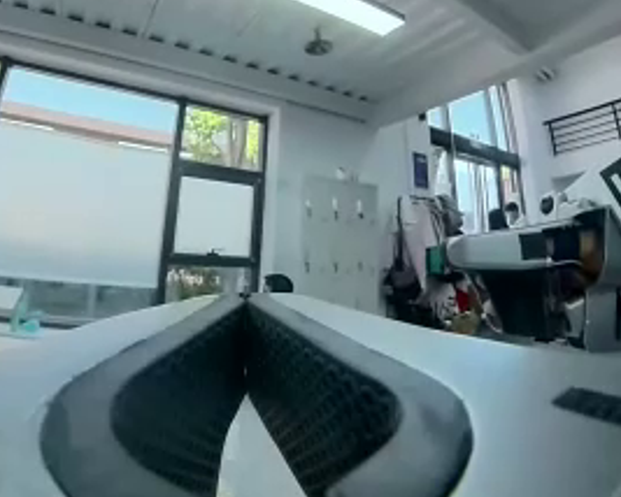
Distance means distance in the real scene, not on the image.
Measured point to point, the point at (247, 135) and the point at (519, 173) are 6.32 m apart.
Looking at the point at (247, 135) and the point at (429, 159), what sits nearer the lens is the point at (247, 135).
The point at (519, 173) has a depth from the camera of 7.16 m.
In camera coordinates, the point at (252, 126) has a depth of 3.50 m.
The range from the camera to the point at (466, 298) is 4.49 m.
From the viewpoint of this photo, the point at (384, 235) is 4.07 m away.
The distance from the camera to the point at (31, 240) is 2.42 m.
